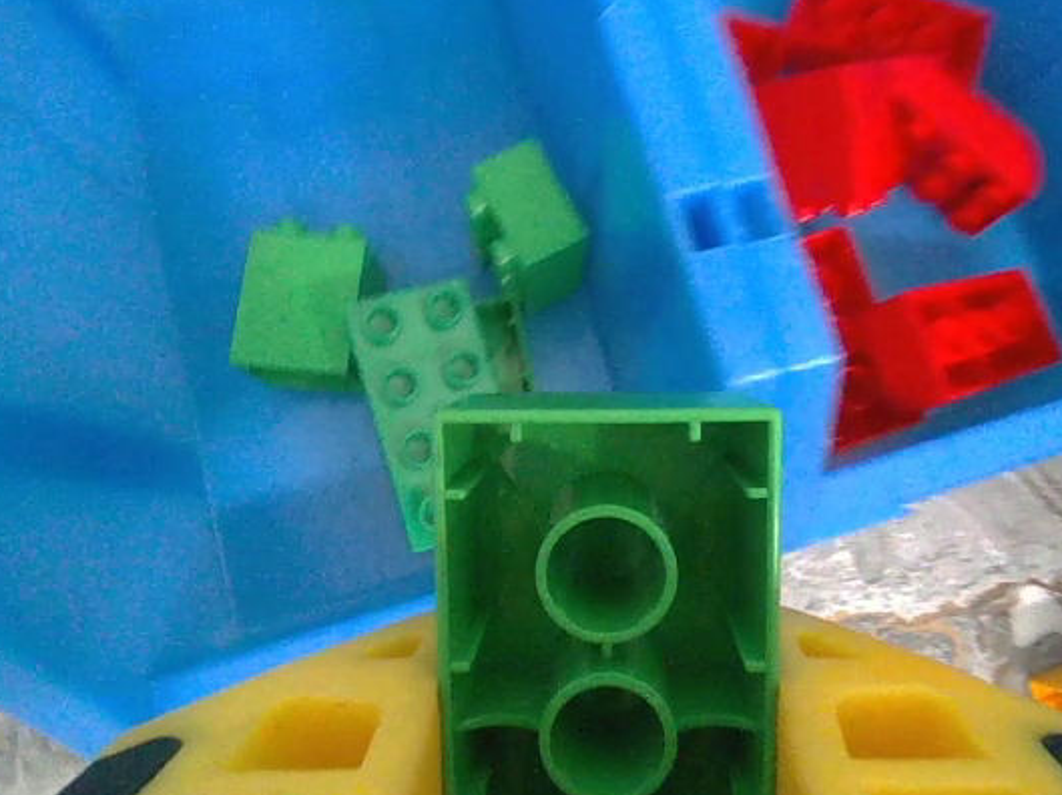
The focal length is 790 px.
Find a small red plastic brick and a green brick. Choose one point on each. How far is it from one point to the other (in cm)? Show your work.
Small red plastic brick: pixel (852, 17), depth: about 26.1 cm
Green brick: pixel (545, 741), depth: about 7.2 cm
Gap in the image plane: about 17.5 cm
Depth gap = 26.1 - 7.2 = 18.9 cm
Total distance = sqrt(gap in the image plane^2 + depth gap^2) = sqrt(17.5^2 + 18.9^2) = 25.8 cm
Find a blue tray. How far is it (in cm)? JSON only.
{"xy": [183, 67], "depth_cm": 26.0}
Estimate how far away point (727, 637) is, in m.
0.084
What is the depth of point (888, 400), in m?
0.222
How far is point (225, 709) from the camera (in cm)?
6.8
